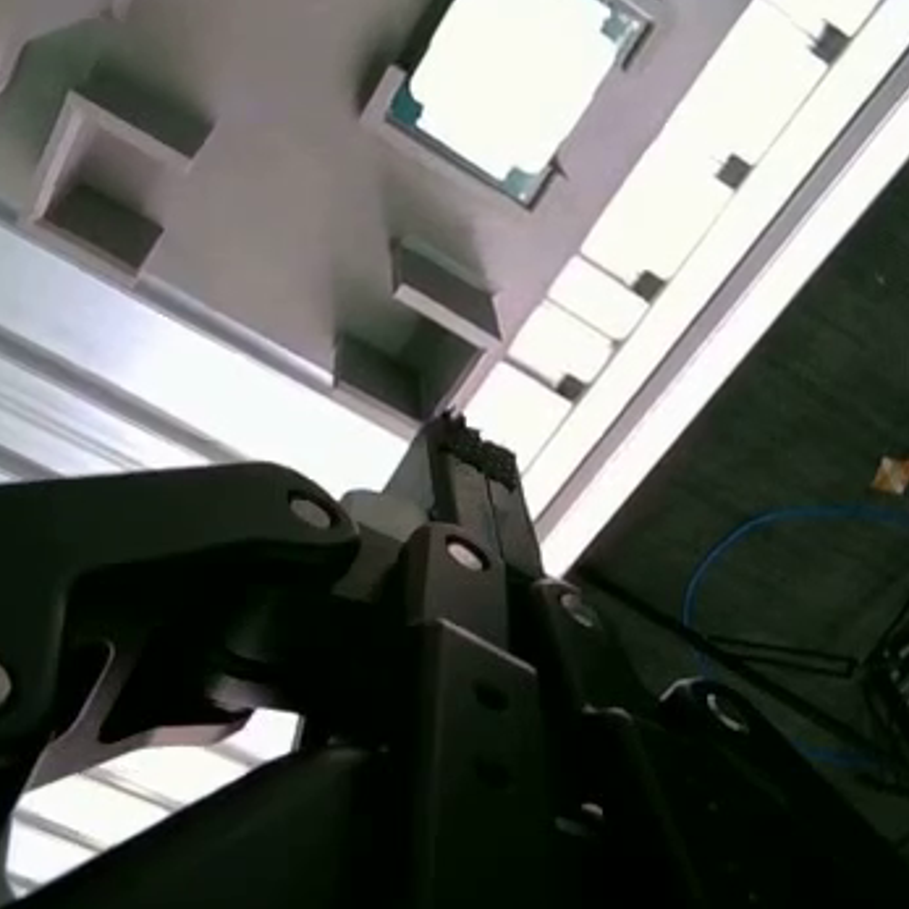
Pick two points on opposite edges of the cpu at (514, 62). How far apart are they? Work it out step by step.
Physical size ≈ 4.4 cm
Edges: (442, 18), (585, 107)
Size in pixels = √((585 - 442)² + (107 - 18)²) = 168 px
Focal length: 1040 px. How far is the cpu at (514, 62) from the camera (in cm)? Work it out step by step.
Distance from the camera = focal length × physical size / size in pixels = 1040 × 4.4 / 168 = 27.2 cm
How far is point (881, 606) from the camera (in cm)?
133.2
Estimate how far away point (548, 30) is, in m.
0.263
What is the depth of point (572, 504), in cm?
35.8
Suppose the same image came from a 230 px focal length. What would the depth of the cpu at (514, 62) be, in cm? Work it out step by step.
Distance from the camera = focal length × physical size / size in pixels = 230 × 4.4 / 168 = 6.0 cm
